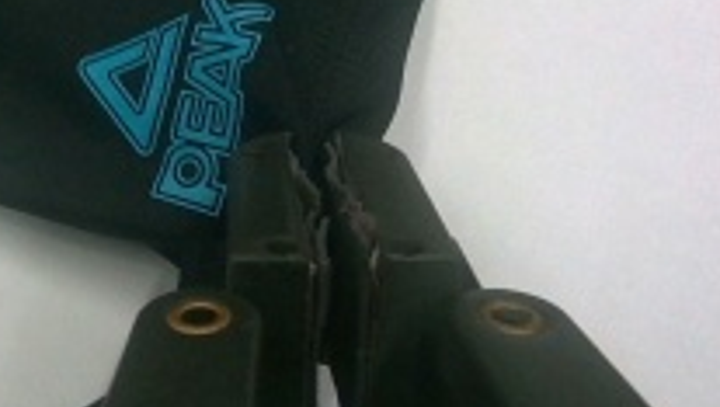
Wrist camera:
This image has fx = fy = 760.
The distance between the lens and the surface at x=714, y=266 is 13.7 cm.
From the look of it, the surface at x=380, y=53 is 12.7 cm from the camera.
Of the pair the surface at x=638, y=123 and the surface at x=286, y=154, the one farther out is the surface at x=638, y=123.
Relative to the camera, the surface at x=526, y=12 sits at a depth of 15.3 cm.
From where the picture was taken, the surface at x=8, y=151 is about 11.2 cm away.
Relative to the camera, the surface at x=631, y=179 sits at a depth of 14.1 cm.
distance from the surface at x=638, y=123 to the surface at x=631, y=179 is roughly 1.2 cm
